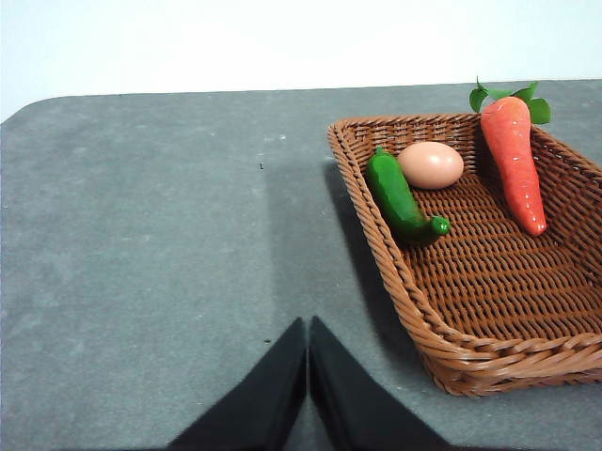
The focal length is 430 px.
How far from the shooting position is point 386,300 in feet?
0.979

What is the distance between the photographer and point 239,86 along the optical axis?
68.9cm

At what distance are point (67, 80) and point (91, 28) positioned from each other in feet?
0.295

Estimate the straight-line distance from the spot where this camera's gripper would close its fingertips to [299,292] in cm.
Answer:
18.2

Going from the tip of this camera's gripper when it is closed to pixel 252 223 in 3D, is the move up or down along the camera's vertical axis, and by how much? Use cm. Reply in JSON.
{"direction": "up", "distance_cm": 3.2}

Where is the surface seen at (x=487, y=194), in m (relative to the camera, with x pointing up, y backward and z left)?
(0.030, -0.394, -0.165)

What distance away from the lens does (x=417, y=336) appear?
0.192 m

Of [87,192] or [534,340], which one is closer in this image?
[534,340]

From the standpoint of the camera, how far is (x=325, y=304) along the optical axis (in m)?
0.295

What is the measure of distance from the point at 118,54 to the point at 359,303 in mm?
563

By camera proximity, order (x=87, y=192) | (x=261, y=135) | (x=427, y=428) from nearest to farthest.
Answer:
(x=427, y=428)
(x=87, y=192)
(x=261, y=135)

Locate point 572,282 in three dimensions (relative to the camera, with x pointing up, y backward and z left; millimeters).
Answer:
(-39, -296, -182)

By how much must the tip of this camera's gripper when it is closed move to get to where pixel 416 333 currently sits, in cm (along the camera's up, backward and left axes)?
(-1.9, -7.0, -4.8)

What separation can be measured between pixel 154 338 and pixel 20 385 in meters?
0.075

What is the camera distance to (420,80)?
720mm

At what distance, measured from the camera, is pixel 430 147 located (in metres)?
0.384

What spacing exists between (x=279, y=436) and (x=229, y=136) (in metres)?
0.492

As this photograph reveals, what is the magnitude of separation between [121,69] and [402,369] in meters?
0.618

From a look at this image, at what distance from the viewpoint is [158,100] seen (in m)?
0.659

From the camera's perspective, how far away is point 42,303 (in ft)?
0.971

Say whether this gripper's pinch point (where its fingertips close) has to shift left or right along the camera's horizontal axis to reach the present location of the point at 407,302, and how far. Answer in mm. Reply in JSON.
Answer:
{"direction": "right", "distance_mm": 47}

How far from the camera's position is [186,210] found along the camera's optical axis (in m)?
0.394

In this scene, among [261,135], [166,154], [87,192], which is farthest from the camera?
[261,135]

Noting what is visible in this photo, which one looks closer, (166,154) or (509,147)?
(509,147)

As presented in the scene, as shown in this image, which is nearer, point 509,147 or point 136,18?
point 509,147

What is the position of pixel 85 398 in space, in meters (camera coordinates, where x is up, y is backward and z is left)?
(-0.095, -0.236, 0.122)

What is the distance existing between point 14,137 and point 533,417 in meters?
0.616
